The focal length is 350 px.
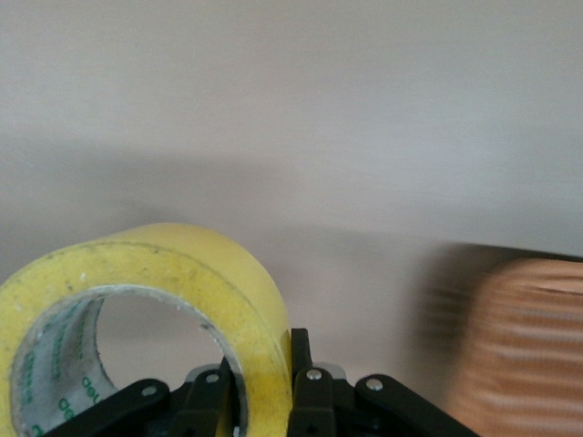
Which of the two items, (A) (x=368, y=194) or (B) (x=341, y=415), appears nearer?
(B) (x=341, y=415)

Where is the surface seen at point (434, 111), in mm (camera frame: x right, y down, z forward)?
(105, -81, 262)

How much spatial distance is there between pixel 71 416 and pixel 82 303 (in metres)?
0.044

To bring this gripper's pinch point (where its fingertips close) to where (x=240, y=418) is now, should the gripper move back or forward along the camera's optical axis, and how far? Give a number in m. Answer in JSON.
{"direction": "back", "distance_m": 0.046}

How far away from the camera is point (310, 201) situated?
27.0 cm

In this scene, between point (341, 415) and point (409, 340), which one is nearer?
point (341, 415)

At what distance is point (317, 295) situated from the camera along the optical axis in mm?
282

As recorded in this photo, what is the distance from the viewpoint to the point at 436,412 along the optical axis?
0.096 m

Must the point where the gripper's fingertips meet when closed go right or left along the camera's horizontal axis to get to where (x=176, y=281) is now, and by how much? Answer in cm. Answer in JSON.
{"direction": "left", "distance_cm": 2.5}

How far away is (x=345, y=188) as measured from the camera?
269 mm

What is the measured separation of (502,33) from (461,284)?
0.192 m

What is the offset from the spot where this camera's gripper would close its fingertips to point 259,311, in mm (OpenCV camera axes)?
(0, -30, -50)

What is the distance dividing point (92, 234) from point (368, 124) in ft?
0.738

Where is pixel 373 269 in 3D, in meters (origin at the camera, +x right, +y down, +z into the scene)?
(0.063, 0.040, 0.280)

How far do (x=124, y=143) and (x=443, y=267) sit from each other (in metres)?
0.262

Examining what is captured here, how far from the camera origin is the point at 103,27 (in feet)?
0.801

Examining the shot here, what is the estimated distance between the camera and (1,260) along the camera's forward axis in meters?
0.268

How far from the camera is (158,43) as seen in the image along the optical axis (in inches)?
9.73

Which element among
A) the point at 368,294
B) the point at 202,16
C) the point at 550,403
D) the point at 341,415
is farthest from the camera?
the point at 550,403

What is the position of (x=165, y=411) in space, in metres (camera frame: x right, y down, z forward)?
(-0.039, 0.058, 0.107)

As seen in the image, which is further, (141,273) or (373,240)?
(373,240)

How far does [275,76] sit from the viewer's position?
0.254m

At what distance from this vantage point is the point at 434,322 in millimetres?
287

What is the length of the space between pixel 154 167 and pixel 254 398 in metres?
0.197

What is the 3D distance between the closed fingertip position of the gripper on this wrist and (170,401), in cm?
6.0

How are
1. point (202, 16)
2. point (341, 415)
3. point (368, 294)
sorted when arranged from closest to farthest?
point (341, 415), point (202, 16), point (368, 294)
